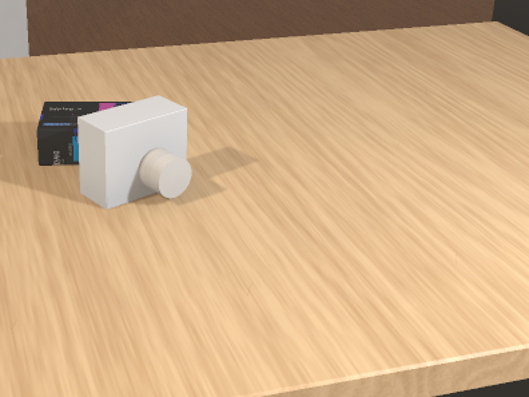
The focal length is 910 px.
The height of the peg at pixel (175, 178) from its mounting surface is 3.0 cm.
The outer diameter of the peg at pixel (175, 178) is 3.7 cm.
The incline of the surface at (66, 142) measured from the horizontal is 90 degrees.
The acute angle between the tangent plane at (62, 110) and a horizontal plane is 0 degrees.
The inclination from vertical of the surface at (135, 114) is 90 degrees.
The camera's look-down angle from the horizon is 27 degrees.
